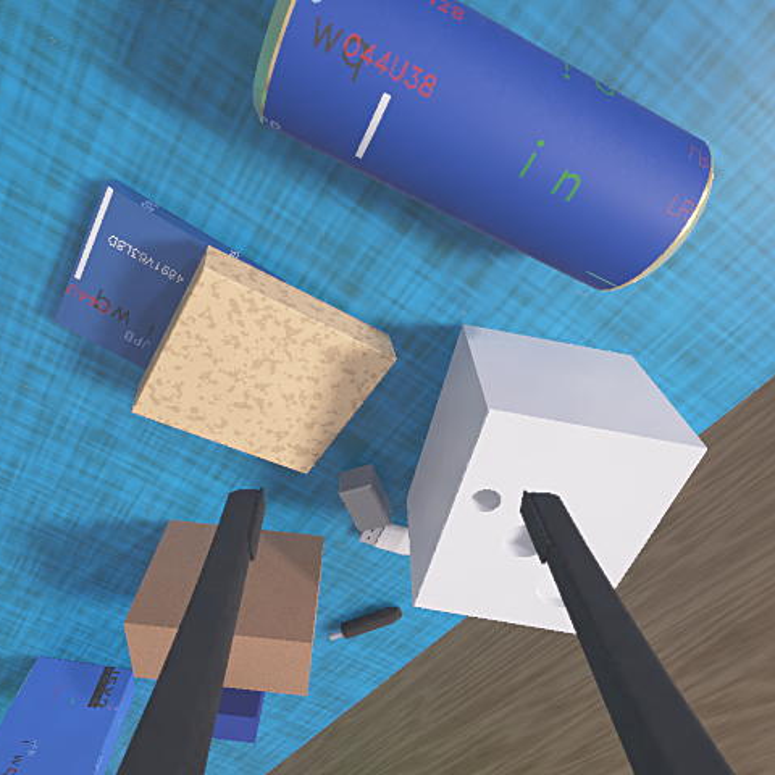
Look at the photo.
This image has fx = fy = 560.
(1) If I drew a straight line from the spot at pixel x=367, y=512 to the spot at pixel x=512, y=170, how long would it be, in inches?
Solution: 6.9
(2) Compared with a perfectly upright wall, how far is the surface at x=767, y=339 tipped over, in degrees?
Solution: 90
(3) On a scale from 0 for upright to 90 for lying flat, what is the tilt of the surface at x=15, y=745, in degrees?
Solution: 0
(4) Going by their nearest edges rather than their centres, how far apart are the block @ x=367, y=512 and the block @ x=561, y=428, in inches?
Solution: 0.3
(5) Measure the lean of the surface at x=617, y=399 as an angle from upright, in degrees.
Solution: 0
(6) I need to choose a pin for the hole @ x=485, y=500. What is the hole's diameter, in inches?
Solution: 0.4
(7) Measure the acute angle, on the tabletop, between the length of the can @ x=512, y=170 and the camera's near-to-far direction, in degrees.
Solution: 62
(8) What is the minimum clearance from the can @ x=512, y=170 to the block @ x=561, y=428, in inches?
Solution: 1.4
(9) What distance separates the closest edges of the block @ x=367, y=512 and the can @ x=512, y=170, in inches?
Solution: 5.0
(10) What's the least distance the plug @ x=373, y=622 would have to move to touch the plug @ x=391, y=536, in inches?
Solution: 1.9
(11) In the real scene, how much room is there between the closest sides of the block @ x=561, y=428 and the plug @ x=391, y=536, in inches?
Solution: 0.7
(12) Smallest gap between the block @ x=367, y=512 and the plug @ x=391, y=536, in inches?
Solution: 0.2
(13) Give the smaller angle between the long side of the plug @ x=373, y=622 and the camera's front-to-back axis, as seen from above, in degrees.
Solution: 61
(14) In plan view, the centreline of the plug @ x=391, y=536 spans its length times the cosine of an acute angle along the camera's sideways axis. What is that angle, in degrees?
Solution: 21
